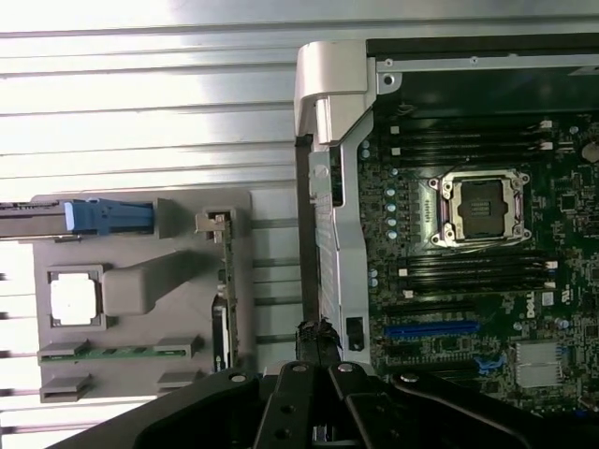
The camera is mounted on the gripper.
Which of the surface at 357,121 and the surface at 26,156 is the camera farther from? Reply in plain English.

My answer is the surface at 26,156.

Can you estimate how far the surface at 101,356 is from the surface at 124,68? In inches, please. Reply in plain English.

I'd say 11.2 inches.

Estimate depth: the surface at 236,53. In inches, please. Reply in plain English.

The camera is 14.5 inches from the surface at 236,53.

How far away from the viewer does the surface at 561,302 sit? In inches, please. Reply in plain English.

Its depth is about 14.6 inches.

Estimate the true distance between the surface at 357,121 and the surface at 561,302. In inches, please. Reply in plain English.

Best guess: 12.3 inches.

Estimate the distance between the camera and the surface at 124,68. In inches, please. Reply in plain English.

Roughly 14.5 inches.

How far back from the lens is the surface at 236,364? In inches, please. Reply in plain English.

The surface at 236,364 sits about 12.9 inches away.

